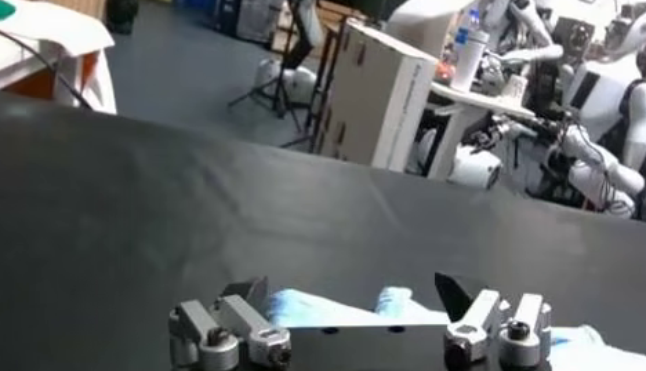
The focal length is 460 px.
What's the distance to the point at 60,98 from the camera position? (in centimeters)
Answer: 101.7 centimeters, roughly.
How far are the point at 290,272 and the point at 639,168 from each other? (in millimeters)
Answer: Somewhere around 1937 millimeters.
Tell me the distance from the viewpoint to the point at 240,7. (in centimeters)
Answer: I'd say 588.8 centimeters.
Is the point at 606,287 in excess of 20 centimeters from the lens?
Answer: yes
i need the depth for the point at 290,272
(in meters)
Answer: 0.356 meters or so.
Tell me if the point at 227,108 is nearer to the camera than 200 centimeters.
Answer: no
